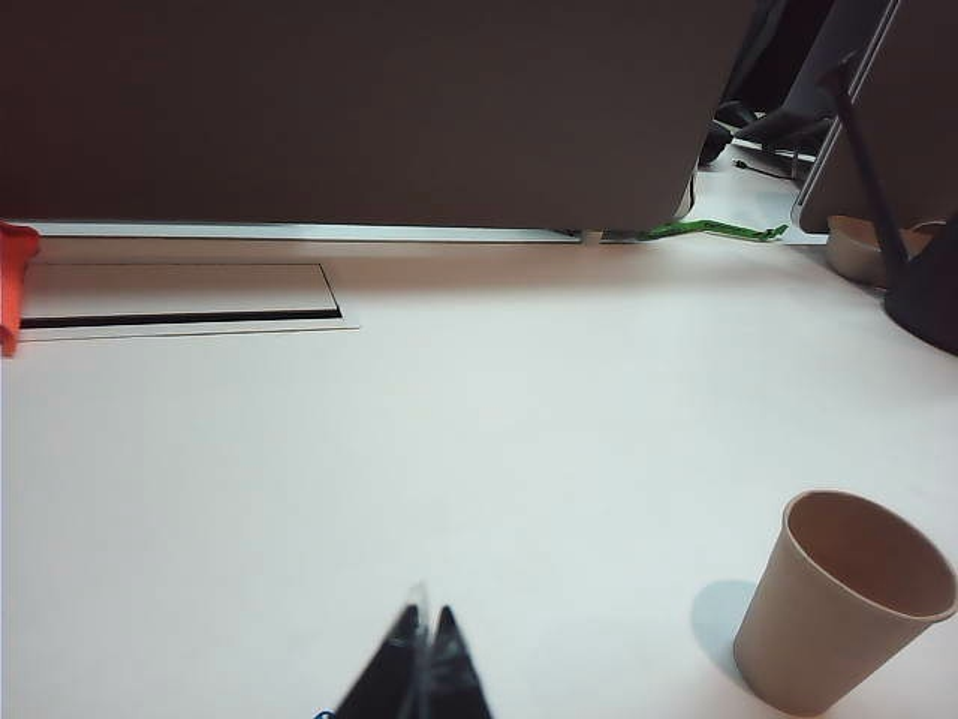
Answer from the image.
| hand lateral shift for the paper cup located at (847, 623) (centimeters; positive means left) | -15.9 |
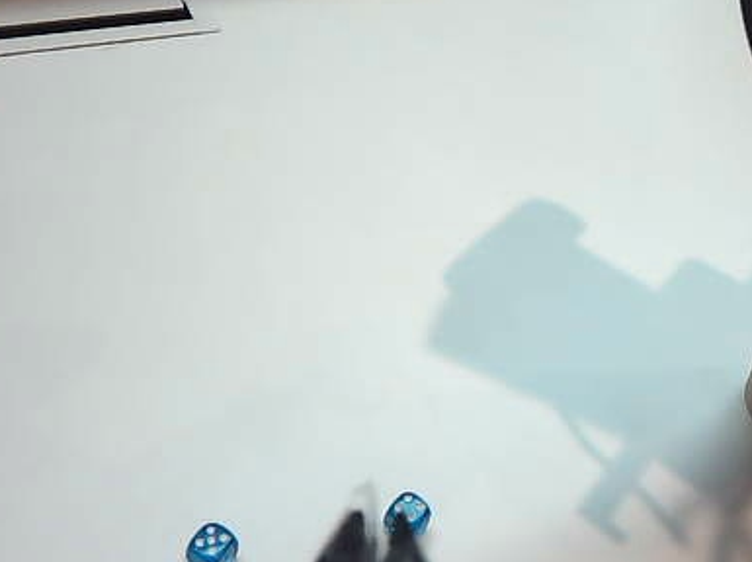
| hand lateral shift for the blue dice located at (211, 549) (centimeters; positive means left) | 6.7 |
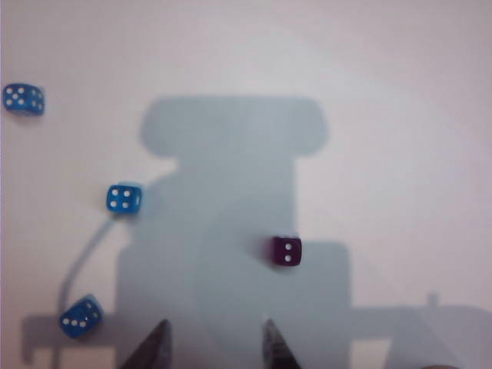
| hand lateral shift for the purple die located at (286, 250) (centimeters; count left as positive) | -2.3 |
